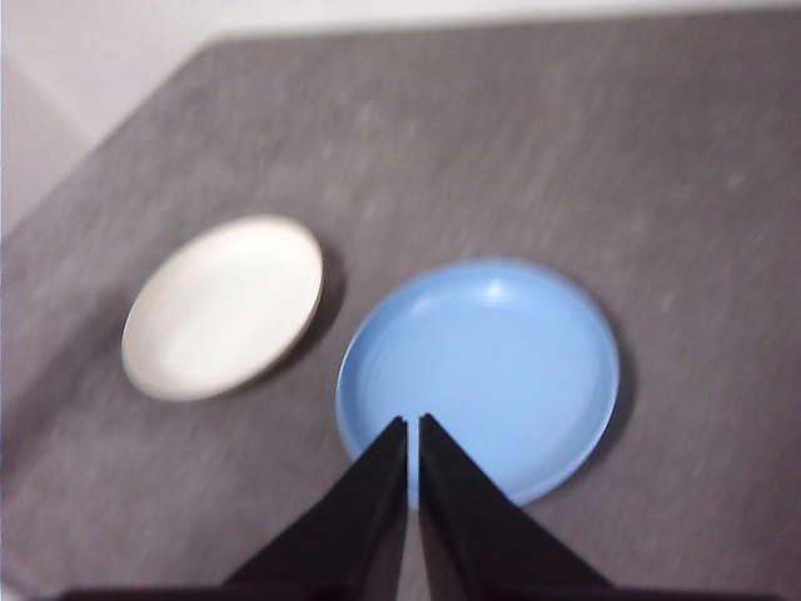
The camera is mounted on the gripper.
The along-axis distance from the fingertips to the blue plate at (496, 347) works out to 28.1 centimeters.
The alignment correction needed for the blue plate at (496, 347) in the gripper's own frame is 6.5 centimeters to the right and 11.7 centimeters down.
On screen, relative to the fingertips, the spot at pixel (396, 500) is lower.
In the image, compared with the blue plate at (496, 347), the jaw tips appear lower.
